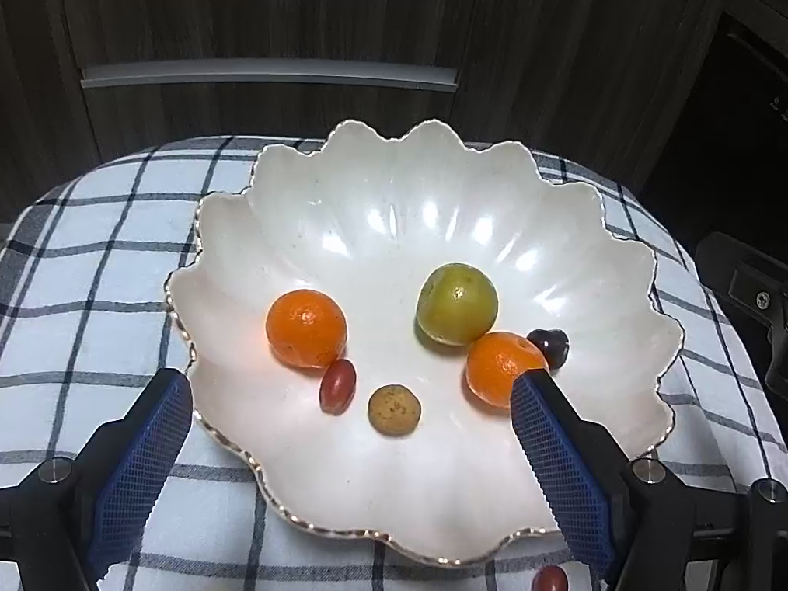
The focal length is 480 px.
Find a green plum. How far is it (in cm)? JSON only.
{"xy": [456, 304], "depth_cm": 25.4}
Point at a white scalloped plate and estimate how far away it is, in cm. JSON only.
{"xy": [435, 201], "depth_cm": 34.0}
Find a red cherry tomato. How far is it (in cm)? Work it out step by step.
Pixel: (338, 387)
Edges: (332, 415), (344, 358)
Apparent span = sqrt((344 - 332)^2 + (415 - 358)^2) = 58 px
Physical span ≈ 3.1 cm
Distance = focal length * physical span / apparent span = 480 * 3.1 / 58 = 25.7 cm
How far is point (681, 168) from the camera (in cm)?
65.4
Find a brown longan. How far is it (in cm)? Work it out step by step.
Pixel: (394, 411)
Edges: (367, 411), (421, 411)
Apparent span = 421 - 367 = 54 px
Physical span ≈ 2.8 cm
Distance = focal length * physical span / apparent span = 480 * 2.8 / 54 = 24.9 cm
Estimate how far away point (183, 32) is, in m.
0.59
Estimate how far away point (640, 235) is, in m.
0.36
